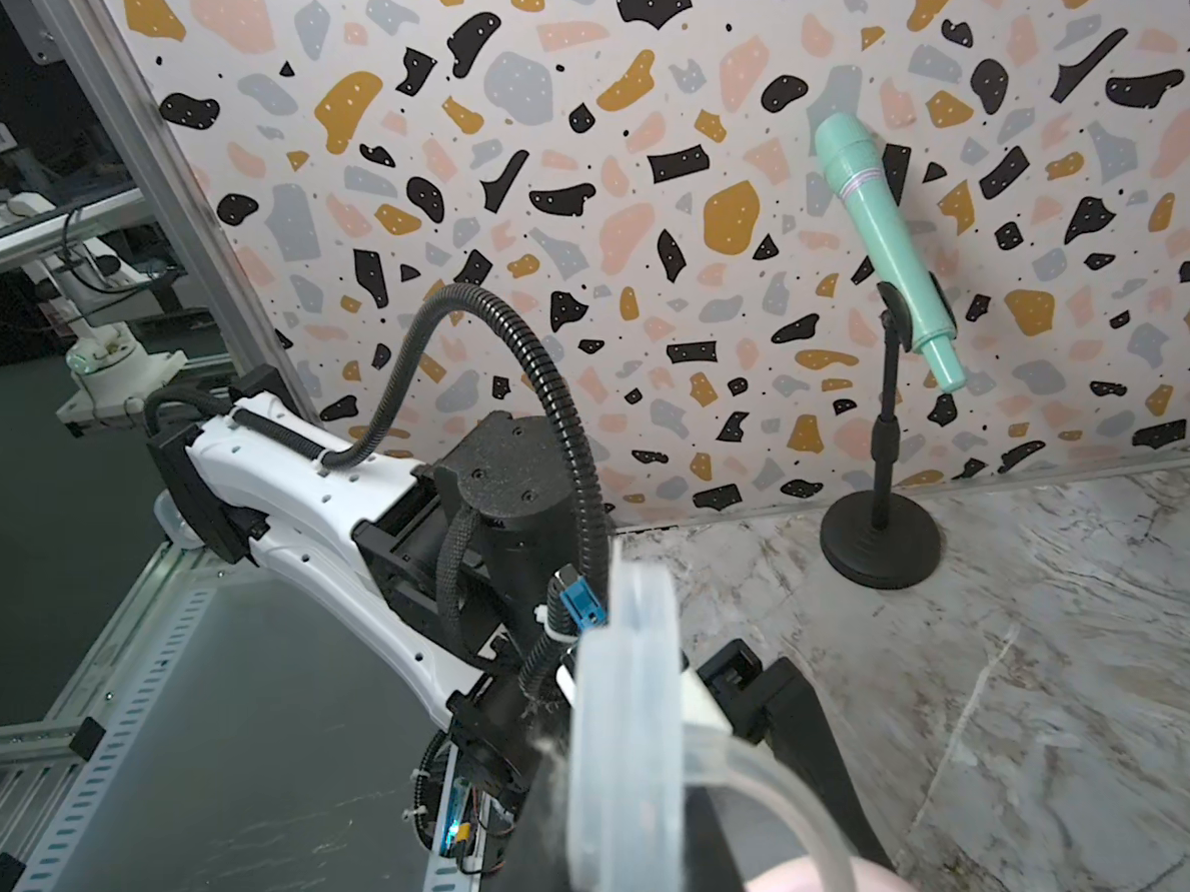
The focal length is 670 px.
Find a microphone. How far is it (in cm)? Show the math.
Position in the image: (850, 159)
Opposite edges: (830, 117), (951, 390)
Apparent size = sqrt((951 - 830)**2 + (390 - 117)**2) = 299 px
Actual size ~ 23.1 cm
Depth = focal length * actual size / apparent size = 670 * 23.1 / 299 = 51.8 cm
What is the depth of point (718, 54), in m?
0.558
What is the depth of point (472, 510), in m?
0.278
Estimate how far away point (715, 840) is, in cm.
7.5
